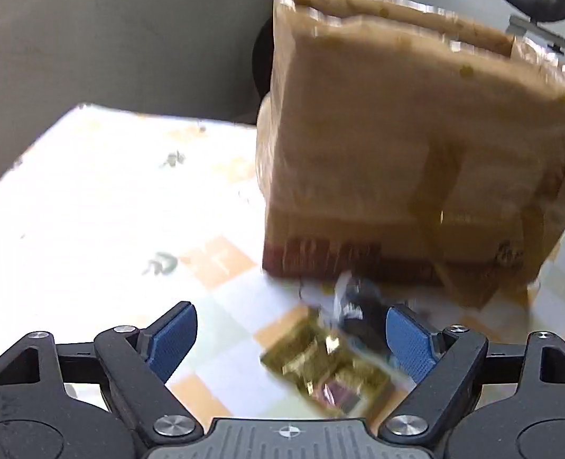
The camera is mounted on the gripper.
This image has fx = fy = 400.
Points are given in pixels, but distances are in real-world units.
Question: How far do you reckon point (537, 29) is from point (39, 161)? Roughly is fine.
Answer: 111 cm

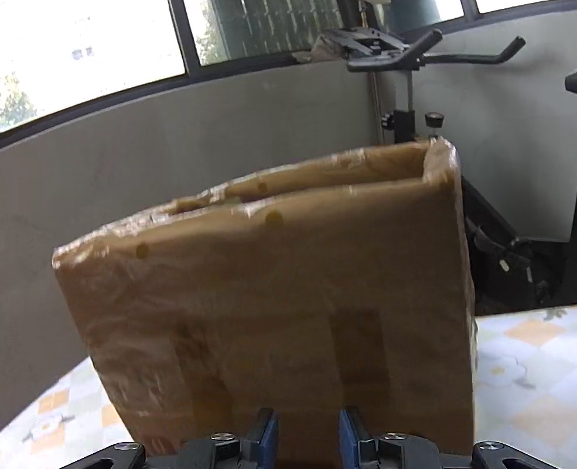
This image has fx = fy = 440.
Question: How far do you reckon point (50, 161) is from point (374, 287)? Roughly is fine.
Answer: 114 cm

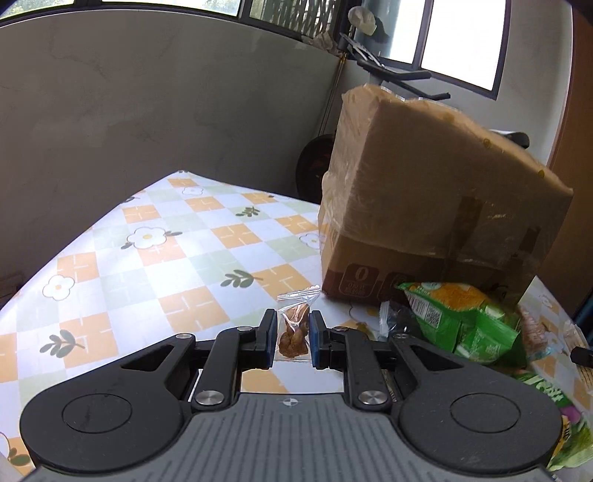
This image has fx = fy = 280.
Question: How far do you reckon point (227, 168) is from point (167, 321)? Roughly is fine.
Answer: 110 cm

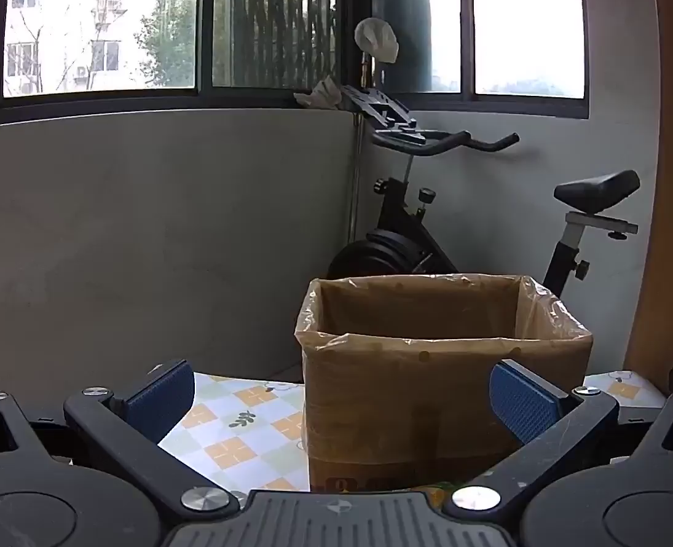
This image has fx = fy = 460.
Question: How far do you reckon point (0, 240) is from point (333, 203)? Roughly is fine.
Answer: 119 cm

